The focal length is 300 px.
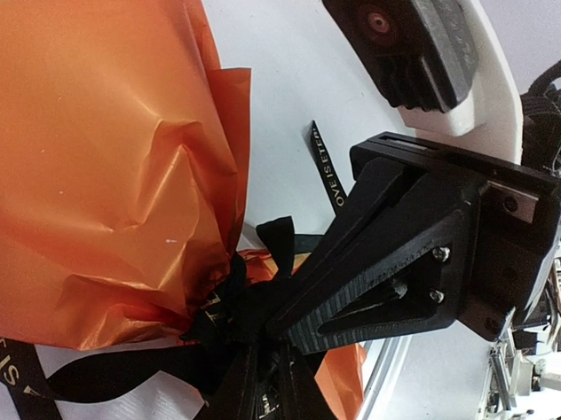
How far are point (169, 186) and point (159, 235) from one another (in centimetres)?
1.8

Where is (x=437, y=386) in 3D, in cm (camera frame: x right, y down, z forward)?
(22.8, 25.6, 34.7)

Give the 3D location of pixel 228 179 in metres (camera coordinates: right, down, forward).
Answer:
(-0.022, -0.013, 0.127)

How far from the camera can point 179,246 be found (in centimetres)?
11.0

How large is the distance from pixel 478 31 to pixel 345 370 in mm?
208

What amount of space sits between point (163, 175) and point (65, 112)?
44mm

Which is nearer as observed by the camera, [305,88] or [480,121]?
[480,121]

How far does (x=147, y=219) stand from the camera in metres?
0.103

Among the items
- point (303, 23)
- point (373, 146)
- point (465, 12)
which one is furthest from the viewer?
point (303, 23)

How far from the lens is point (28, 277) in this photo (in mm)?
74

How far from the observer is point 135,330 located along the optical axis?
105 millimetres

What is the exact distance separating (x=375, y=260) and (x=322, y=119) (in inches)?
10.18

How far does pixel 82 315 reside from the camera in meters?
0.090

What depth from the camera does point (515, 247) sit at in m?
0.084

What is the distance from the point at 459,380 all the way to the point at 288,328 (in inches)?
20.08

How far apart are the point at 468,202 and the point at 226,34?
27.0cm

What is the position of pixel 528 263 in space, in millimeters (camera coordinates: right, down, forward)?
(87, 19, 80)

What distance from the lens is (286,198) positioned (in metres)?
0.259

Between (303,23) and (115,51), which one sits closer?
(115,51)

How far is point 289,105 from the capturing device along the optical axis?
0.291 meters

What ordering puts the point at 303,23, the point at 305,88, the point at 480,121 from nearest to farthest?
1. the point at 480,121
2. the point at 305,88
3. the point at 303,23

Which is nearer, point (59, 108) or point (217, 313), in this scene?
point (59, 108)

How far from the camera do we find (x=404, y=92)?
0.285 ft
